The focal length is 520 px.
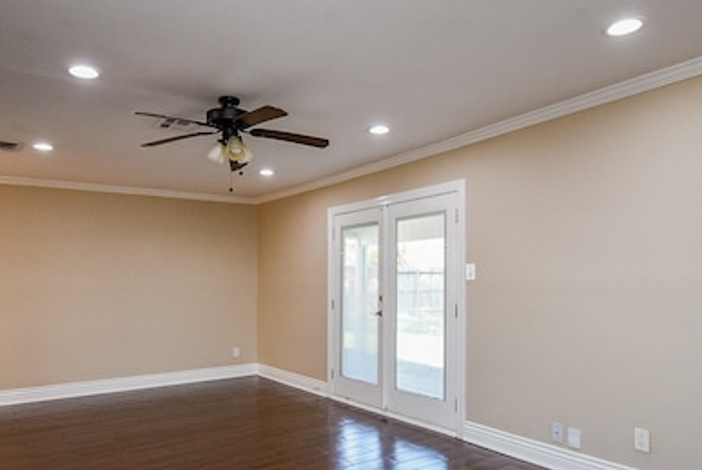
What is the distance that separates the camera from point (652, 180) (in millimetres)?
3367

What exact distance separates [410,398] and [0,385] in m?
4.47

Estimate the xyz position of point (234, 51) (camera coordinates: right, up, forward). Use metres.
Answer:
(-0.62, 0.95, 2.86)

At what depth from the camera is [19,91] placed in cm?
333

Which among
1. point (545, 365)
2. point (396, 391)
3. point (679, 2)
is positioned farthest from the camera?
point (396, 391)

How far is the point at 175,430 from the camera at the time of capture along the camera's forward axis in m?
4.54

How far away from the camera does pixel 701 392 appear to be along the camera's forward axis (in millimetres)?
3018

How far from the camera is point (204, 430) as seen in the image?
455 cm

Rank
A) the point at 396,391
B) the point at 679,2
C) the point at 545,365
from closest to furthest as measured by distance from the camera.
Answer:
the point at 679,2
the point at 545,365
the point at 396,391

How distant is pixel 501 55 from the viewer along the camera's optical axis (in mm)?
3017

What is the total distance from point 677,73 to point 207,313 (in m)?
5.73

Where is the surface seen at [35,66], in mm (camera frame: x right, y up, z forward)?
(-1770, 928, 2966)

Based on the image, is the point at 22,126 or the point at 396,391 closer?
the point at 22,126

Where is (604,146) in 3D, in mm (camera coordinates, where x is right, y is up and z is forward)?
(1671, 566, 3629)

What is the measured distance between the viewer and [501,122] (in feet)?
13.9

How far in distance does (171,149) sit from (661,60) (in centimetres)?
375

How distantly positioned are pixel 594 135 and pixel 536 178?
19.4 inches

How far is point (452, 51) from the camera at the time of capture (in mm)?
2951

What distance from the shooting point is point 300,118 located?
4.03 metres

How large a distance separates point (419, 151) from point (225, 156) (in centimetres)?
212

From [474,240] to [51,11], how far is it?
329 cm

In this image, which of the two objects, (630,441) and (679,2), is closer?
(679,2)
